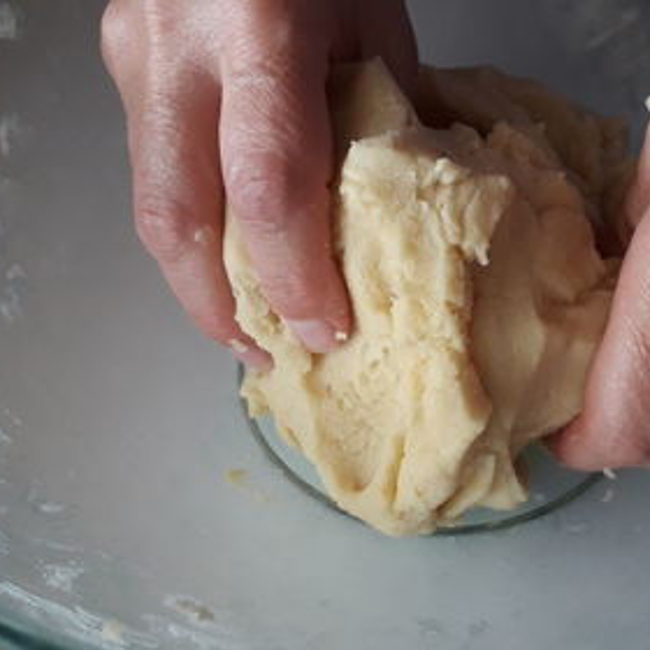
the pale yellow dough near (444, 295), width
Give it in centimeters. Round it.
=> About 10 cm.
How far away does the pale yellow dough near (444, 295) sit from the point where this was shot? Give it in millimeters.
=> It's 425 mm away.
